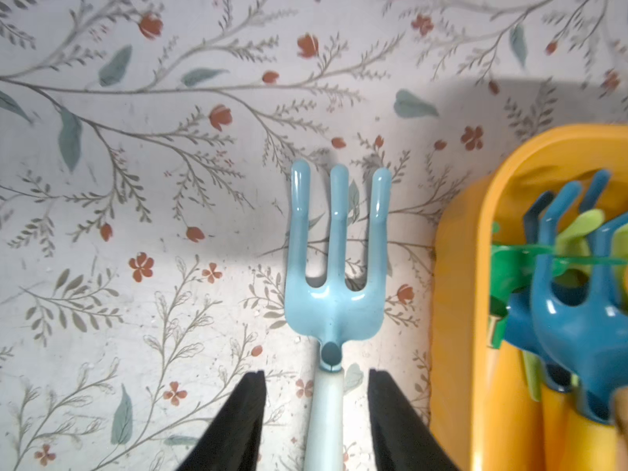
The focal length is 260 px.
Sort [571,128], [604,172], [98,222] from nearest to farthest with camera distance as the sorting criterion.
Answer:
[571,128] → [604,172] → [98,222]

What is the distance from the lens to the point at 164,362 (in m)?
0.170

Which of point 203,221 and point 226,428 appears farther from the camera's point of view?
point 203,221

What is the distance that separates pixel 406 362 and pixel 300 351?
0.070m

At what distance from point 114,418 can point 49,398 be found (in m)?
0.042

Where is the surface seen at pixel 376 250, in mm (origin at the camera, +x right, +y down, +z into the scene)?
(40, 9, 169)

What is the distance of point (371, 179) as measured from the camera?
0.178 metres

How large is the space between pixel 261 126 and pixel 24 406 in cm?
22.5

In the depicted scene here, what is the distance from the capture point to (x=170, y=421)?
16.9 cm

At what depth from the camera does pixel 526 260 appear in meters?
0.158

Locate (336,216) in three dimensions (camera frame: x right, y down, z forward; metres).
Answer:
(0.015, -0.012, 0.171)

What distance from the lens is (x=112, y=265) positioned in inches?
6.70

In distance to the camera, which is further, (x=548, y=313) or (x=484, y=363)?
(x=548, y=313)

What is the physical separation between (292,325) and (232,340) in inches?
1.66

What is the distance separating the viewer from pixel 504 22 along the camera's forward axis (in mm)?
184

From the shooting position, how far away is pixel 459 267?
0.456ft

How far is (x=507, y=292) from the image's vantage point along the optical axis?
0.163 meters

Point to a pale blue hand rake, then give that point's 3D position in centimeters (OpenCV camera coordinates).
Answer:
(337, 281), at (1.5, 2.7, 16.8)
